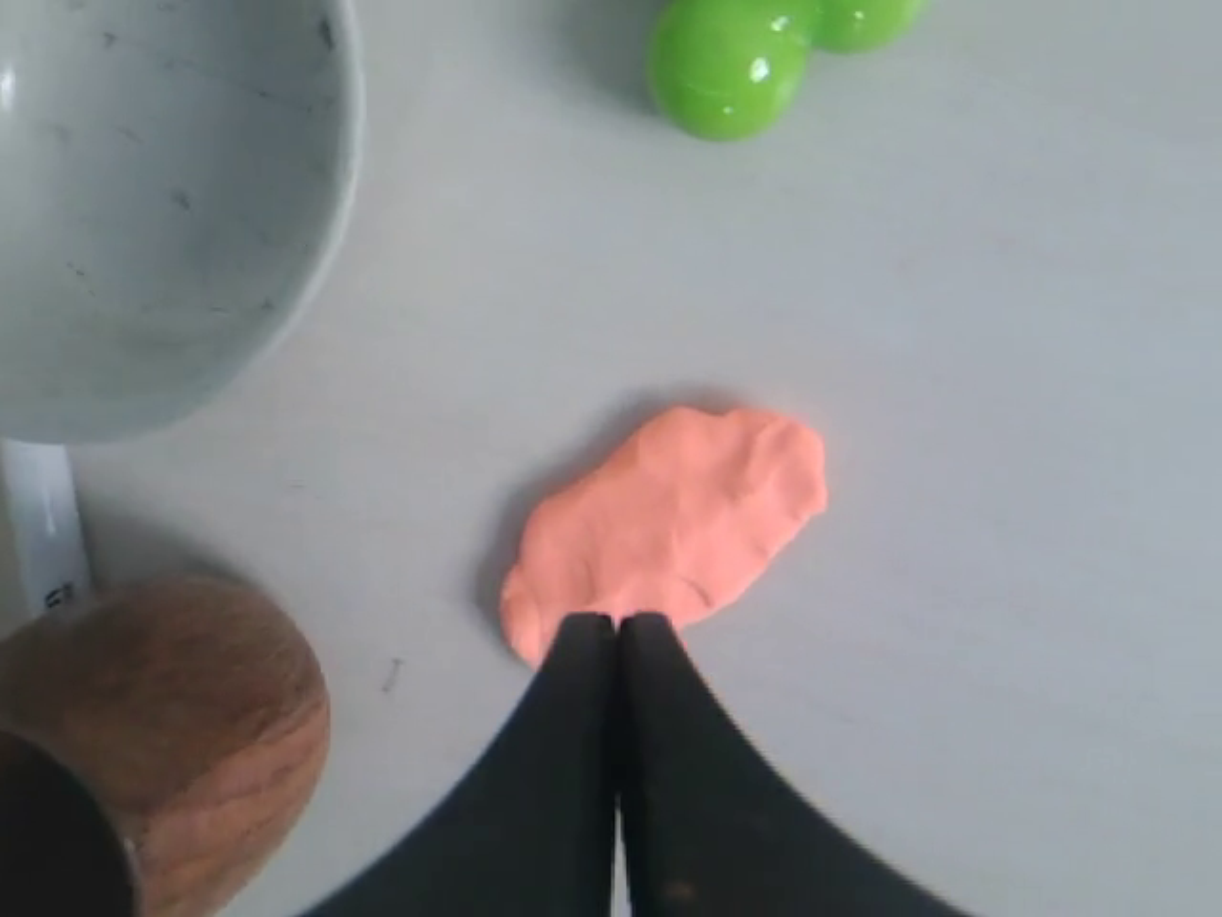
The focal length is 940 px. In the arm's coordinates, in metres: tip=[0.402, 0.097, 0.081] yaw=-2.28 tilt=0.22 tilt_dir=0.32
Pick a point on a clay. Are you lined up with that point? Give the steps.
Clay: at (669, 530)
Spot straight below the gripper: (686, 476)
Error right in the image: about -0.004 m
Error up in the image: about -0.012 m
Image right, in the arm's axes = (cos(yaw), sin(yaw)) = (cos(-2.28), sin(-2.28)) = (-0.651, -0.759)
Image up, in the arm's axes = (-sin(yaw), cos(yaw)) = (0.759, -0.651)
Move = error right * image right + error up * image up = -0.004 * (-0.651, -0.759) + (-0.012) * (0.759, -0.651) = (-0.007, 0.011) m
New position = tip + move = (0.402, 0.097) + (-0.007, 0.011) = (0.395, 0.108) m
Distance to move = sqrt((-0.007)^2 + 0.011^2) = 0.013 m
Lined up (within 0.02 m)? 0.013 < 0.02, so yes
